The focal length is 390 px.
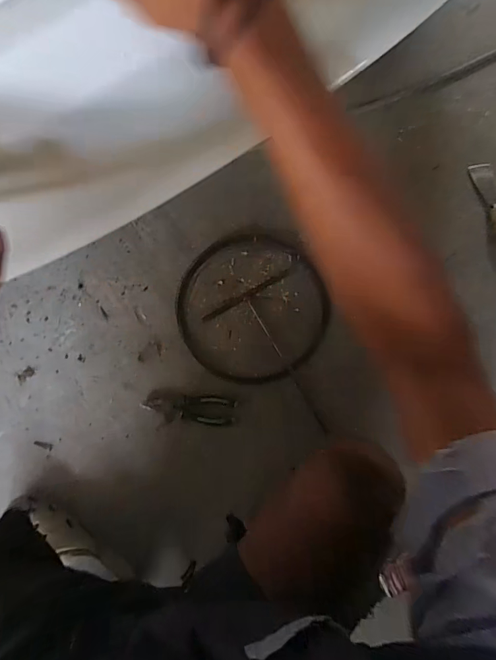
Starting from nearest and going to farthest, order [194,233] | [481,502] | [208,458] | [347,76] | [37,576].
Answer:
[481,502], [37,576], [347,76], [208,458], [194,233]

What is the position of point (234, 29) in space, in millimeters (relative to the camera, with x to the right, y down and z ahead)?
(-7, -166, 216)

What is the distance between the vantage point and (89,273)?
2.554 feet

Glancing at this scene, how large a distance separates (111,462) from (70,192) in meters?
0.510

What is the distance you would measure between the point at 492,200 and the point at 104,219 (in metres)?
0.766

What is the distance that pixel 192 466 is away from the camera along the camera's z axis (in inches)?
27.76

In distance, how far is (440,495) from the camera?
23.9 cm

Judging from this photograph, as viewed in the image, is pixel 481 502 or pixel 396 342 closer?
pixel 481 502

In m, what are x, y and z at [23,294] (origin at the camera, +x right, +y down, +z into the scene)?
(-0.442, -0.069, 0.771)

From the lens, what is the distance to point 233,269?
77.5 centimetres

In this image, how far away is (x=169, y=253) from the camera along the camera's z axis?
783mm

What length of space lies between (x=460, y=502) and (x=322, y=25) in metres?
0.514

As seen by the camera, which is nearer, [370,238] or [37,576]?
[370,238]

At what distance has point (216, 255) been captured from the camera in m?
0.778

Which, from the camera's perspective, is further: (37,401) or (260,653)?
(37,401)

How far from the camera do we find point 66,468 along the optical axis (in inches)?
28.34

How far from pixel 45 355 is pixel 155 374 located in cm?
21.8

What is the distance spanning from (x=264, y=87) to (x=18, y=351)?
717 millimetres

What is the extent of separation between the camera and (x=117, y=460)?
719mm

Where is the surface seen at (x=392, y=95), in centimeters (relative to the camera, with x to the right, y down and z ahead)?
(31.2, -50.6, 84.3)

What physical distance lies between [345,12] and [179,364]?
578mm

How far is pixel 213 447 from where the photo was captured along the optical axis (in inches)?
27.96

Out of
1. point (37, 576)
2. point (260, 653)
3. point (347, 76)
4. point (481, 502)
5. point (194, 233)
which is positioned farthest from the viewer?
point (194, 233)
